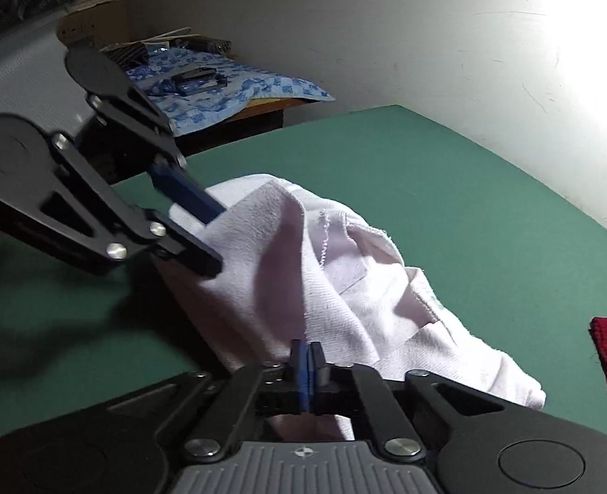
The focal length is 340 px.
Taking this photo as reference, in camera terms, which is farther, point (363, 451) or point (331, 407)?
point (331, 407)

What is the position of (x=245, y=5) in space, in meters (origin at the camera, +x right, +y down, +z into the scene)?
(-0.171, -0.718, 0.820)

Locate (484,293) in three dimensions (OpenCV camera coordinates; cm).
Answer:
(16.3, 4.0, 27.5)

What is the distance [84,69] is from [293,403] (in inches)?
7.78

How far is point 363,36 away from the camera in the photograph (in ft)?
2.074

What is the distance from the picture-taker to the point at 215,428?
0.194 ft

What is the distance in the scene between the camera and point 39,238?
10.9 centimetres

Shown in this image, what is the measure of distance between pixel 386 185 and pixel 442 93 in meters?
0.337

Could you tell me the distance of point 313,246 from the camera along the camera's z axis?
0.160 meters

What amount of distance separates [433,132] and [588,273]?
35.5 cm

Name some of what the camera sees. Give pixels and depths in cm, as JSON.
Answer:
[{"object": "garment", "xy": [348, 287], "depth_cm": 15.7}, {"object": "blue patterned cloth", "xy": [219, 94], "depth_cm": 59.7}]

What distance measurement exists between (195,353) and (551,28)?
0.658 metres

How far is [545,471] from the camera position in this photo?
38 mm

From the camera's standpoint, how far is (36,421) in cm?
14.2

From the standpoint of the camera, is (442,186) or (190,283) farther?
(442,186)

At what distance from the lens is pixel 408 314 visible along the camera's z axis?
15.2cm

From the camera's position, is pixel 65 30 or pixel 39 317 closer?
pixel 39 317

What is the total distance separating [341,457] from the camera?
5.2 centimetres
